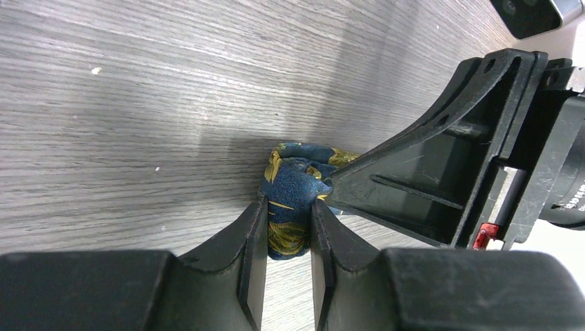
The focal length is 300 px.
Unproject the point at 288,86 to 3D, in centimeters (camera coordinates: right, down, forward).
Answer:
(-0.2, -4.6, 16.8)

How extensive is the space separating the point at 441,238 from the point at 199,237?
0.419ft

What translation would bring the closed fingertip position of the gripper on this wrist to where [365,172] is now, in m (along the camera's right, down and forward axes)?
(0.043, -0.015, 0.016)

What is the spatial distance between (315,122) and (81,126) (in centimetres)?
12.4

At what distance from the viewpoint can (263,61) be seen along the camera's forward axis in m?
0.153

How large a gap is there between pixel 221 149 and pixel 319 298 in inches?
3.54

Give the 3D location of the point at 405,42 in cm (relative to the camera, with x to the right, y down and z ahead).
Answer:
(8.8, -9.7, 23.0)

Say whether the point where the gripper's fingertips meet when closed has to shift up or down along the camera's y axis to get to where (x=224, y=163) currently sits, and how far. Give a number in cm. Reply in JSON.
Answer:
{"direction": "up", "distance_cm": 2.0}

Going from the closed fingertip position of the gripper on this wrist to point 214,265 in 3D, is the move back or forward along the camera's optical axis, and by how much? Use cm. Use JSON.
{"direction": "back", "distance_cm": 8.3}

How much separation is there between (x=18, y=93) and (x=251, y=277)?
9.7 centimetres

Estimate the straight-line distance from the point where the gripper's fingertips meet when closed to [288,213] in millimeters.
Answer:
14

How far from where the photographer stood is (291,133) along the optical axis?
0.589ft

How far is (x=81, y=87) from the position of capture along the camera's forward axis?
10.7 centimetres

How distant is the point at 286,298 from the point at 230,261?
0.564 feet

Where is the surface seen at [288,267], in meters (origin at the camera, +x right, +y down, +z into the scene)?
(-0.003, 0.072, 0.214)

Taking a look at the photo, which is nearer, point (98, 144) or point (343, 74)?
point (98, 144)

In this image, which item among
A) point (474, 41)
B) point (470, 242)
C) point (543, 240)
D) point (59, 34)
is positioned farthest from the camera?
point (543, 240)

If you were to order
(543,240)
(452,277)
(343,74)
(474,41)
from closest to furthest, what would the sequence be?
(452,277) → (343,74) → (474,41) → (543,240)

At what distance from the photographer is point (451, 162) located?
6.13 inches

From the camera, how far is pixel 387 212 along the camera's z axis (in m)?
0.169

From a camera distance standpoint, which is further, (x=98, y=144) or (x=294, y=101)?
(x=294, y=101)

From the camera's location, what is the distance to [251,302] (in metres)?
0.090

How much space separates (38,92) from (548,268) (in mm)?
138

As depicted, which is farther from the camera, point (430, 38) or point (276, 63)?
point (430, 38)

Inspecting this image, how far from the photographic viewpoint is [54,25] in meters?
0.098

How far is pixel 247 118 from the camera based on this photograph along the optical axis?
0.156m

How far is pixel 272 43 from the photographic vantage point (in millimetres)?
154
